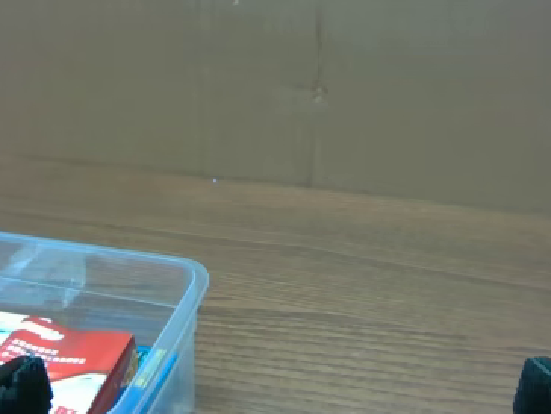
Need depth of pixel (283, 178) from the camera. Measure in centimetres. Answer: 64.8 cm.
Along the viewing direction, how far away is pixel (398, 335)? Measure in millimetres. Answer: 388 mm.
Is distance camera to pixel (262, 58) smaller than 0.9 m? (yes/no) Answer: Yes.
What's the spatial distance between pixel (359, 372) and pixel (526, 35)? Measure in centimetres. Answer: 39.5 cm.
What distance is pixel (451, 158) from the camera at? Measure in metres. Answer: 0.585 m.
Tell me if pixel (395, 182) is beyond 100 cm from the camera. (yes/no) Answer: No.
